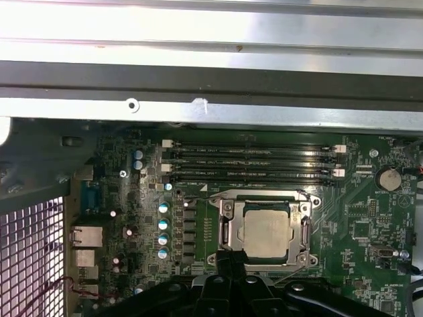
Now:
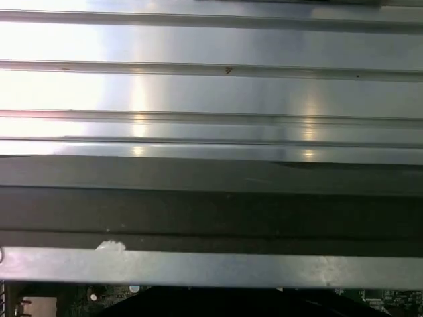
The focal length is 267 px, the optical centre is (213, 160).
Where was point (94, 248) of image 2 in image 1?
[191, 102]
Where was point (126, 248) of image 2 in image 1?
[208, 102]
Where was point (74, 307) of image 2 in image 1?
[111, 244]
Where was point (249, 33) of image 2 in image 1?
[257, 16]
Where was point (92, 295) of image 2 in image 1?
[127, 232]
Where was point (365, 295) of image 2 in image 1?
[355, 234]
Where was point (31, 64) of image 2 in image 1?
[75, 40]
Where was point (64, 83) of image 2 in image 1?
[101, 57]
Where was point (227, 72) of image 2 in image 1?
[239, 50]
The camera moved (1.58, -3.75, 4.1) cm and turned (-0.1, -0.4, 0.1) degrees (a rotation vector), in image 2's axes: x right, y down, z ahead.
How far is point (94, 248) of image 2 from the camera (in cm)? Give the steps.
In image 1: (191, 102)
Lens distortion: small
Without the rotation = (191, 102) rotated by (0.1, 0.4, -0.1) degrees = (193, 102)
Parallax in y = 102 − 248 = -146 px
Pixels from centre = 102 − 160 = -58 px
Depth = (focal length × move down − pixels from centre × move ahead) / parallax = (267 × (-3.75) − (-58) × 4.1) / (-146) = (-1001.25 − (-237.8)) / (-146) = -763.45 / (-146) = 5.2 cm
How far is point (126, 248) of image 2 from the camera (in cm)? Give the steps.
In image 1: (208, 102)
Lens distortion: small
Without the rotation = (208, 102) rotated by (0.1, 0.4, -0.1) degrees = (210, 102)
Parallax in y = 102 − 248 = -146 px
Pixels from centre = 102 − 160 = -58 px
Depth = (focal length × move down − pixels from centre × move ahead) / parallax = (267 × (-3.75) − (-58) × 4.1) / (-146) = (-1001.25 − (-237.8)) / (-146) = -763.45 / (-146) = 5.2 cm
